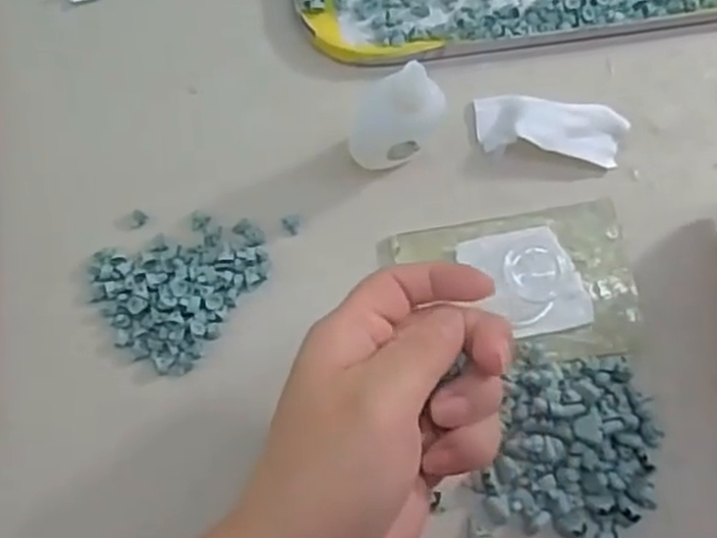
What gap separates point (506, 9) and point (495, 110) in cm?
5.6

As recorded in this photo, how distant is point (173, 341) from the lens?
0.355 metres

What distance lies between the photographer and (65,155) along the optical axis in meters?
0.371

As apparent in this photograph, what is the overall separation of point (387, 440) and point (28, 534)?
18.8 cm

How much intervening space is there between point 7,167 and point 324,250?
16.2 centimetres

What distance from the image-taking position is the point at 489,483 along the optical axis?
353 mm

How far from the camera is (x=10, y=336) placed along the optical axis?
35.3cm

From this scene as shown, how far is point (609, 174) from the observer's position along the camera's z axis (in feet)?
1.284

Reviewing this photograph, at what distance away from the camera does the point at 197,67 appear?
388 millimetres

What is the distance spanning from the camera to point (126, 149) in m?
0.375

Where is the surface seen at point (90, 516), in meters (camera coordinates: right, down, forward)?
(-0.121, 0.108, 0.351)

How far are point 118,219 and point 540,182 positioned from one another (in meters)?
0.206

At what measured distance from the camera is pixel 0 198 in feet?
1.190

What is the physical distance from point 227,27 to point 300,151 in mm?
81

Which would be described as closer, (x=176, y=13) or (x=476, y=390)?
(x=476, y=390)

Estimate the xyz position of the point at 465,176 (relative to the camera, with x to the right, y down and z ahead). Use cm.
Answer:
(5.1, -4.7, 38.6)

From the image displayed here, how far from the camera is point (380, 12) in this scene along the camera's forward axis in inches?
15.59

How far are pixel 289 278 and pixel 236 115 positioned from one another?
8.9cm

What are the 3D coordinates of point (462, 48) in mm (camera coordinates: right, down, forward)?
(52, -113, 392)
